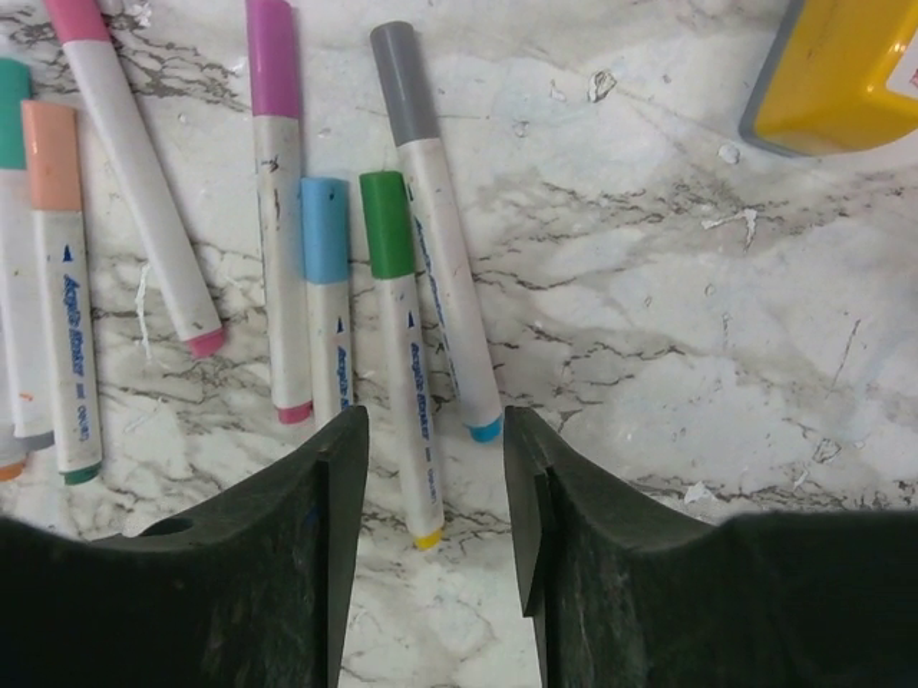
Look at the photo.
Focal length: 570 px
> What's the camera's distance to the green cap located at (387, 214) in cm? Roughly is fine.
16 centimeters
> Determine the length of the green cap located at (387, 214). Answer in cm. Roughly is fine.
3 centimeters
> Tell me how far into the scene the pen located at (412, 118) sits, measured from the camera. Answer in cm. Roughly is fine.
16 centimeters
